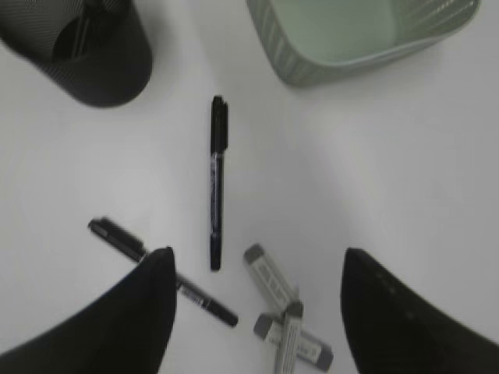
From the hand's current position, the pens at (216,188) is to the left.
The remaining forward travel before the fingers are even with the pens at (216,188) is 18.9 cm.
